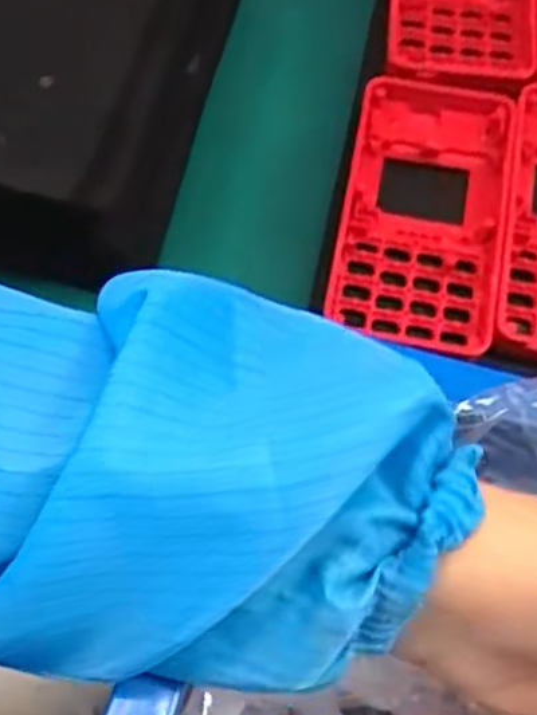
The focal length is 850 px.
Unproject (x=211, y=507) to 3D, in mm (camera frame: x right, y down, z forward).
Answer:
(-13, 34, 187)

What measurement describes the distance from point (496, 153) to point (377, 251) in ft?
0.23

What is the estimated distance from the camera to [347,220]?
35.5 cm

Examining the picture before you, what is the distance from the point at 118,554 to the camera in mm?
190

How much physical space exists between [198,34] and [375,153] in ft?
0.33

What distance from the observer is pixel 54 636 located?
7.98 inches

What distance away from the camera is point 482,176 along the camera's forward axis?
38.6 cm

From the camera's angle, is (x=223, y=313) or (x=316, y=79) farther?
(x=316, y=79)

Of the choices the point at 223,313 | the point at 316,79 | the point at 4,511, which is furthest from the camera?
the point at 316,79

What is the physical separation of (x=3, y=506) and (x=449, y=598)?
0.11 m

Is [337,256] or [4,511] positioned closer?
[4,511]

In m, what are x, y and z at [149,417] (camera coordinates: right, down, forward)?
(-0.027, 0.014, 0.191)

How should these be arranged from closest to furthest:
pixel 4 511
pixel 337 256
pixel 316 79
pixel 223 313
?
1. pixel 4 511
2. pixel 223 313
3. pixel 337 256
4. pixel 316 79

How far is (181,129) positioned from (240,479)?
0.26 m

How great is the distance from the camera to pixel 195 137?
42.5 centimetres

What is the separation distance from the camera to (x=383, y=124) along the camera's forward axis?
0.39m

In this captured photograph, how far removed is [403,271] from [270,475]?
0.18m

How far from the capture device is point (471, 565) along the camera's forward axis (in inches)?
8.06

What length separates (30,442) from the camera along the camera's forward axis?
201 mm

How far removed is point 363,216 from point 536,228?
0.225 feet

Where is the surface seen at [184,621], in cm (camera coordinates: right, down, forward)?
(-2.0, 6.5, 19.9)

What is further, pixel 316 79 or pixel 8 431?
pixel 316 79

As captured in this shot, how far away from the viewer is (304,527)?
0.19 metres
